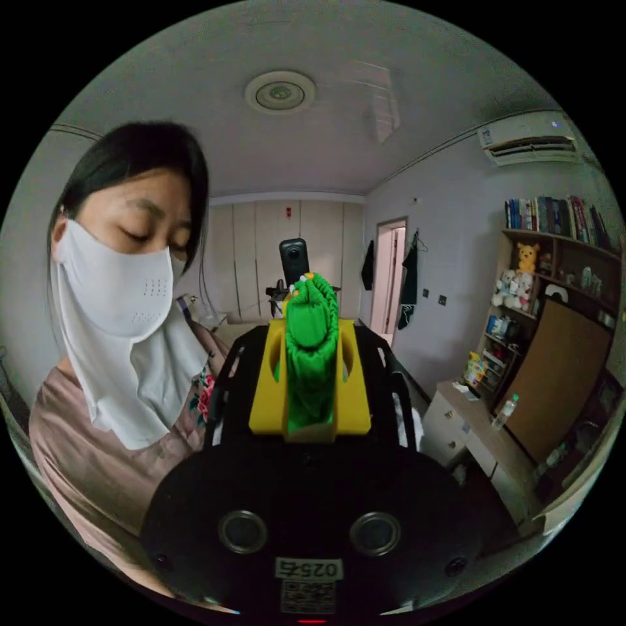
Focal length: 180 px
<question>Which is more close to camera, the spot at (440, 394) or the spot at (420, 231)?</question>
<answer>spot at (440, 394)</answer>
<question>farther from camera: the spot at (285, 192) than the spot at (445, 224)?</question>
<answer>Yes</answer>
<question>How far away does the spot at (382, 301) sit from the point where this was shot? Give it in feet. Digits only.</question>
<answer>10</answer>
